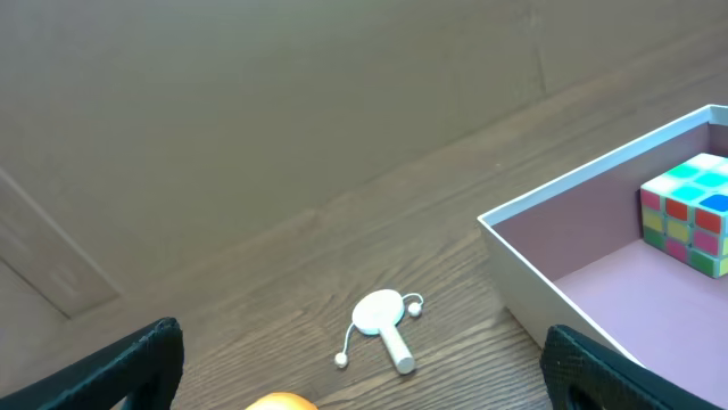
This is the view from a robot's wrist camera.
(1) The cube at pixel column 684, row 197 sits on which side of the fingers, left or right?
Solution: Right.
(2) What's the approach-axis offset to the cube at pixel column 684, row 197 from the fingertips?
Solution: 15.4 centimeters.
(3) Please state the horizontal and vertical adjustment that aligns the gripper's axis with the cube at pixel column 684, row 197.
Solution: 21.6 centimeters right / 3.1 centimeters down.
